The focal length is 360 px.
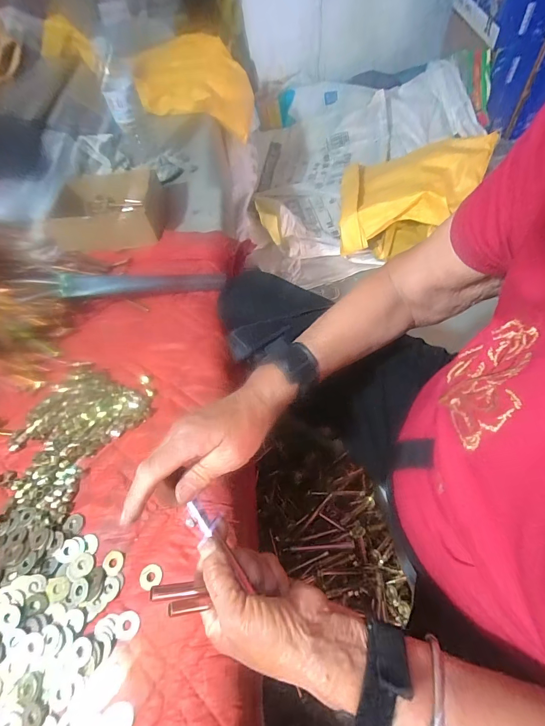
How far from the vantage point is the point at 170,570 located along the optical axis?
35.3cm

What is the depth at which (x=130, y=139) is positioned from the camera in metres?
0.792

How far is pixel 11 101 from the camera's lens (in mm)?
823

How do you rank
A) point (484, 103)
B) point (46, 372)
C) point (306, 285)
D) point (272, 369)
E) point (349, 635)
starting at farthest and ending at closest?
point (484, 103), point (306, 285), point (46, 372), point (272, 369), point (349, 635)

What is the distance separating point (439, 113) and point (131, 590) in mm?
1775

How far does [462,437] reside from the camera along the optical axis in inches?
10.93

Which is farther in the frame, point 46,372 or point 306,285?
point 306,285

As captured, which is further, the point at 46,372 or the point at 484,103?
the point at 484,103

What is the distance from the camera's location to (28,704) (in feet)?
1.020

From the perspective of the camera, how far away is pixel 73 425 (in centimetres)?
45.4

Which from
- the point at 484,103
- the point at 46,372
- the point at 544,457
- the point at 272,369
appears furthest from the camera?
the point at 484,103

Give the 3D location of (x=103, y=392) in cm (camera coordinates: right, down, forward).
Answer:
(-22.3, 3.8, 46.9)

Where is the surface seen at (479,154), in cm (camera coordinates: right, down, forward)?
(59.4, -59.8, 102.2)

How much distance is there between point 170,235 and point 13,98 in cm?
57.9

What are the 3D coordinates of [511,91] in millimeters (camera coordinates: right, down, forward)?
(904, -1026, 1347)

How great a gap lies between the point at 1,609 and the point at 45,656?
0.062 metres

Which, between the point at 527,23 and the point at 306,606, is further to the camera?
the point at 527,23

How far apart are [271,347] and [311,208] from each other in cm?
113.8

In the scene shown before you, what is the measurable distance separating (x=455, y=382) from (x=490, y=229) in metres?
0.118

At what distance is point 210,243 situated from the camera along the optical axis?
62.1cm

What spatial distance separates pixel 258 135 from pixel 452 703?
5.510 feet

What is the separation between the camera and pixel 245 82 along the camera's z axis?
119.1 cm

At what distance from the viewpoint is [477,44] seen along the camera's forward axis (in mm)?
1377
